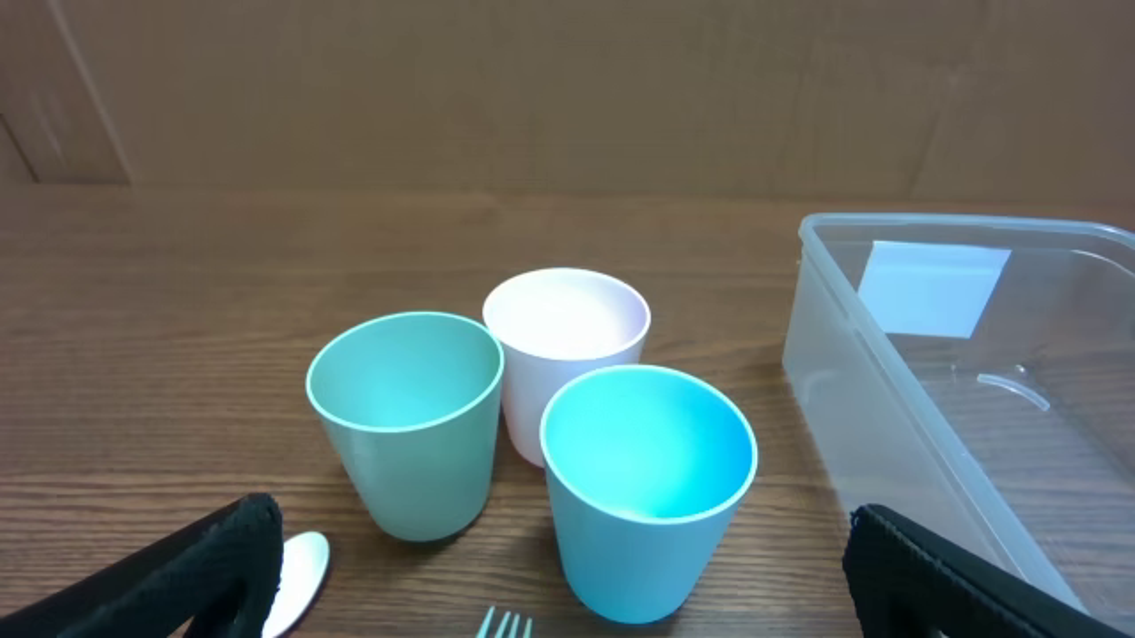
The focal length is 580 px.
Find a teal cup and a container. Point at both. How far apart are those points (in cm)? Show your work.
Teal cup: at (403, 374), depth ≈ 27.6 cm
Container: at (960, 346), depth ≈ 36.6 cm
Offset across the image ≈ 33.0 cm
Depth offset = 36.6 − 27.6 = 9.0 cm
Distance = √(offset across the image² + depth offset²) = √(33.0² + 9.0²) = 34.2 cm
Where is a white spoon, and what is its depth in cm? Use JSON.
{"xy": [305, 548], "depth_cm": 25.0}
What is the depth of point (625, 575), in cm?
20.2
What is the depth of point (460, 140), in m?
0.558
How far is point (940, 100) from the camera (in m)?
0.545
